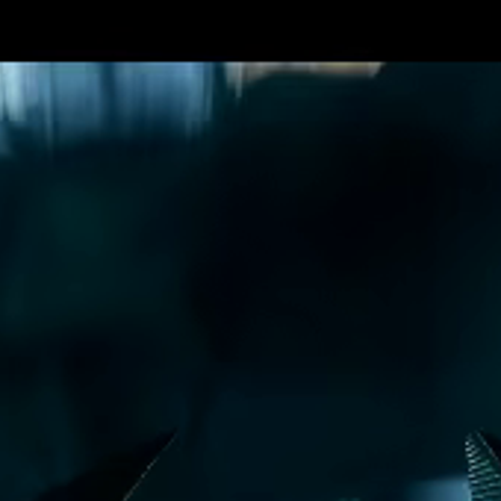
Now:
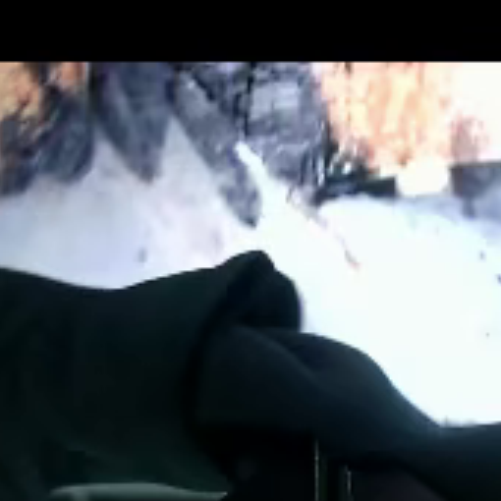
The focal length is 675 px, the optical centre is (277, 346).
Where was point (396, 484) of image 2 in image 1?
on the gripper
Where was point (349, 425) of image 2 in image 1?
moved
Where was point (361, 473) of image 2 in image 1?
on the gripper
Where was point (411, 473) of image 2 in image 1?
on the gripper
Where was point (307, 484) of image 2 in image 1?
on the gripper
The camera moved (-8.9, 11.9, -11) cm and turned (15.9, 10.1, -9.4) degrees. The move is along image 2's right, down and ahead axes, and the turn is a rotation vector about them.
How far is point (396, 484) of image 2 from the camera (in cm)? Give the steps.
Match in image 1: it moves with the camera, so can't triangulate
Estimated depth: about 12.6 cm
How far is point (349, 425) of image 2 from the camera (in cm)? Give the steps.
Match in image 1: it moved, so can't triangulate
Estimated depth: about 14.4 cm
